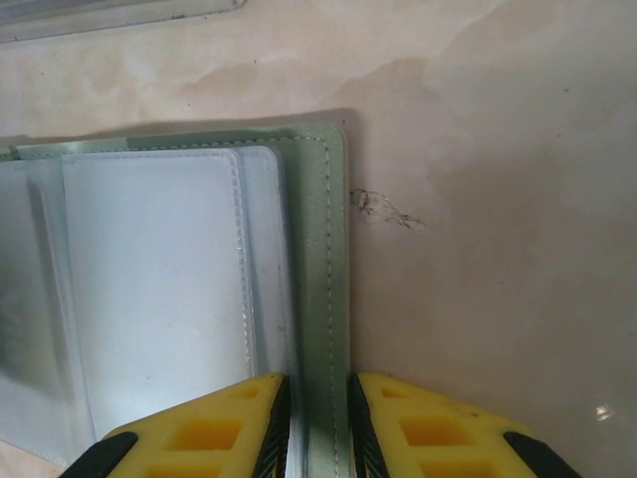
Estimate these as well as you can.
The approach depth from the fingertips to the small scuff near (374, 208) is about 10 mm.
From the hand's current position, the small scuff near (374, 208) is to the right.
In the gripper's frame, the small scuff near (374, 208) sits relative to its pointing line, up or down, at 43 mm up.
